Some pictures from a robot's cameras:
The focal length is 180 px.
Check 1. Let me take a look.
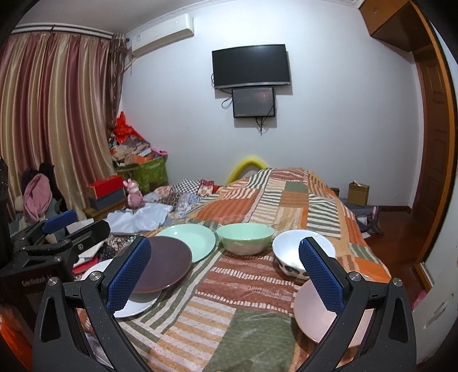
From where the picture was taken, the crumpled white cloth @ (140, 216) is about 94.3 centimeters away.
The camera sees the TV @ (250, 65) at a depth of 134.5 centimeters.
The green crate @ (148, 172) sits 170.6 centimeters from the camera.
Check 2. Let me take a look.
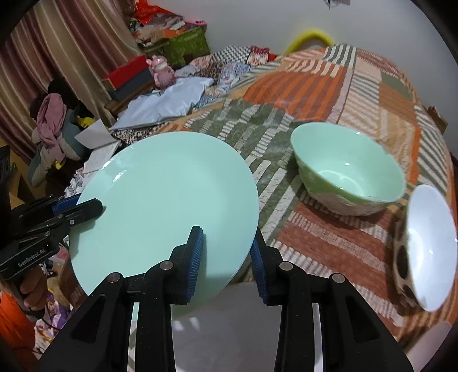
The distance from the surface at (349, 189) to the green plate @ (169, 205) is 20.1 centimeters.
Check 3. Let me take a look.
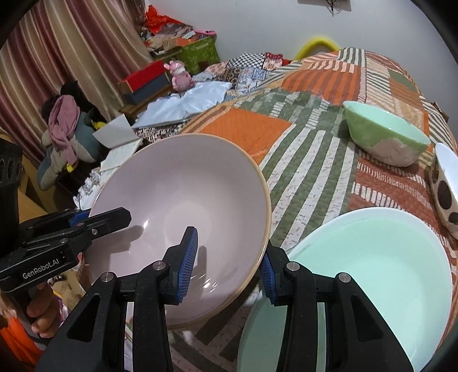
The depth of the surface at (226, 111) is 28.8 centimeters.
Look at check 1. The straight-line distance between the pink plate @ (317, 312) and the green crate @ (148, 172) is 180.4 centimeters.
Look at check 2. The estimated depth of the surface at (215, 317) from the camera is 11.8 centimeters.
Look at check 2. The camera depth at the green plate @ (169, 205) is 14.7 centimeters.
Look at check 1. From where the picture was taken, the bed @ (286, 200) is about 67.6 centimeters away.
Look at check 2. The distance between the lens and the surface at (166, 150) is 17.5 centimeters.
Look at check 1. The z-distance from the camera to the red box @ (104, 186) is 104.7 centimeters.
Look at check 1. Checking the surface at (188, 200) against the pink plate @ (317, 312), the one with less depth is the pink plate @ (317, 312).
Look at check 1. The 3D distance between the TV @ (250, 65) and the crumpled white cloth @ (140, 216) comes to 155.5 centimeters.
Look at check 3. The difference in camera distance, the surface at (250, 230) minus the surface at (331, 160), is -6.2 centimeters.
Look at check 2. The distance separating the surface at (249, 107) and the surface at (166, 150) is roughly 18.6 centimeters.
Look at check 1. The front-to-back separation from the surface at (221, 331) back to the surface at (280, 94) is 122.3 centimeters.
